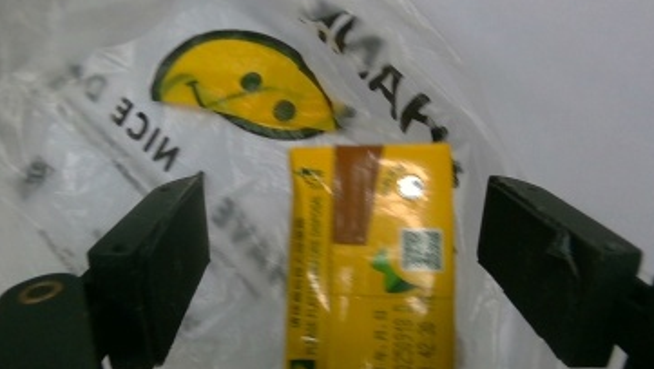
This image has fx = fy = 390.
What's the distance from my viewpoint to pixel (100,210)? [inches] 8.0 inches
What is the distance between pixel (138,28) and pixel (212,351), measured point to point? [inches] 7.1 inches
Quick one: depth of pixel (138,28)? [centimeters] 22.0 centimeters
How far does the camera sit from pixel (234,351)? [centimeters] 18.5 centimeters
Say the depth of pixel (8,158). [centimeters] 20.9 centimeters
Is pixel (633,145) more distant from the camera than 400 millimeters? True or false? false
